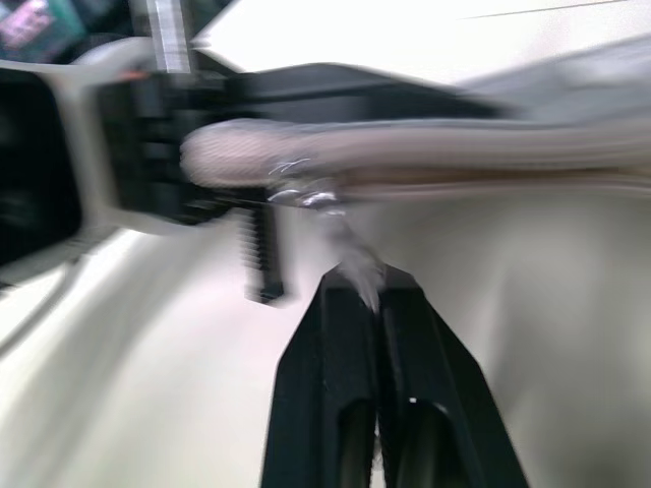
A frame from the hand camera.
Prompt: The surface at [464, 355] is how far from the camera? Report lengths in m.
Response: It's roughly 0.065 m from the lens.

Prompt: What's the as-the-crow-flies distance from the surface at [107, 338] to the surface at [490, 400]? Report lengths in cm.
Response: I'd say 25.9 cm.

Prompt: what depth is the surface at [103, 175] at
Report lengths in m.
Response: I'd estimate 0.114 m.

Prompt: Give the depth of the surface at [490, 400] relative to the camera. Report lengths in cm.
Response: About 6.2 cm from the camera.

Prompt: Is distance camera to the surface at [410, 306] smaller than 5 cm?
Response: No

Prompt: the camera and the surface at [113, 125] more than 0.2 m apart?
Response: No

